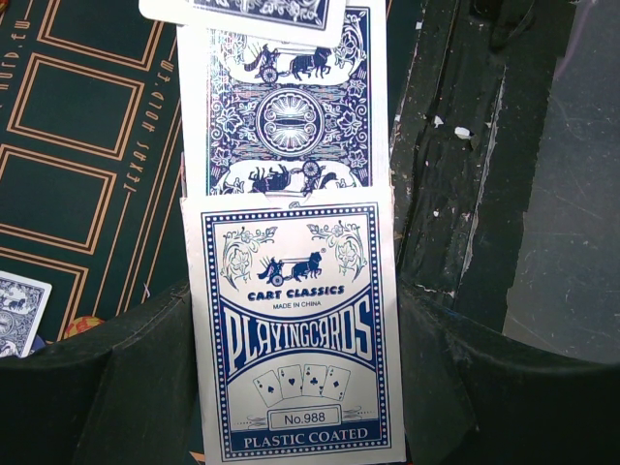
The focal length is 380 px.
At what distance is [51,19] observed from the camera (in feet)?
1.180

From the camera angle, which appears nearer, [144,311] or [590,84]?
[144,311]

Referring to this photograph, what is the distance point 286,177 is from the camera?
0.386 feet

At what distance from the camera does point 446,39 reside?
1.328ft

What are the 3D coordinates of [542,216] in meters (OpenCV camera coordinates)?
(0.253, -0.020, 0.396)

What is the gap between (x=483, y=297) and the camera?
382 millimetres

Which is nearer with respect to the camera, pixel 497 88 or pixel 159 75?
pixel 159 75

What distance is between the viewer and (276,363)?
116 millimetres

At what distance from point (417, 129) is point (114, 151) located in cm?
30.3

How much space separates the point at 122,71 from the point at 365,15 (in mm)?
323

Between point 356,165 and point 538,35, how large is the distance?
16.81 inches

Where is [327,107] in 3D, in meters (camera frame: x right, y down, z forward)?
(0.008, -0.041, 0.119)

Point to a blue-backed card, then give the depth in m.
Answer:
(289,107), 0.119 m

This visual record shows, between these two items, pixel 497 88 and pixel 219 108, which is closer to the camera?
pixel 219 108

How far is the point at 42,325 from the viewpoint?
1.116ft

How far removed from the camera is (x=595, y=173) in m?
0.406

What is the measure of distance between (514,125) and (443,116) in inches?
3.07

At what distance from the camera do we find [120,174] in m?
0.356
